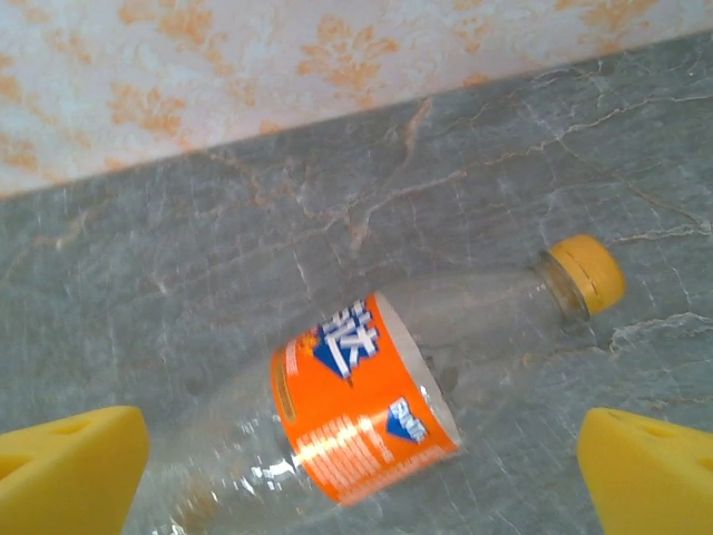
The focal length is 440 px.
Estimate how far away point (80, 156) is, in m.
0.34
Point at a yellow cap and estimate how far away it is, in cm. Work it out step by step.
Location: (588, 271)
Endpoints: (569, 237), (614, 303)
Apparent size = sqrt((614 - 569)^2 + (303 - 237)^2) = 80 px
Actual size ≈ 2.9 cm
Distance from the camera = focal length * actual size / apparent size = 440 * 2.9 / 80 = 15.9 cm
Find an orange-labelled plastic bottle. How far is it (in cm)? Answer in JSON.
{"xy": [368, 401], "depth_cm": 14.7}
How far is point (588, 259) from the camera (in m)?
0.16
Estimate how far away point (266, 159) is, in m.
0.29
